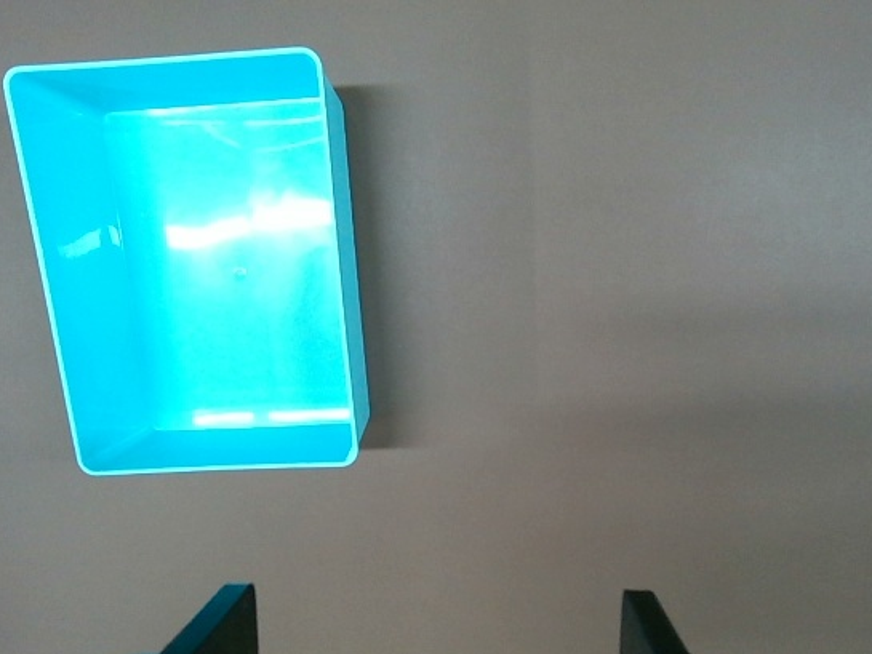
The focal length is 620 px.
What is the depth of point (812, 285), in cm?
57.1
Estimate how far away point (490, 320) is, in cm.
58.6
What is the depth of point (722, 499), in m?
0.617
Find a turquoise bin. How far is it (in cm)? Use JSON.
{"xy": [346, 272], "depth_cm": 51.9}
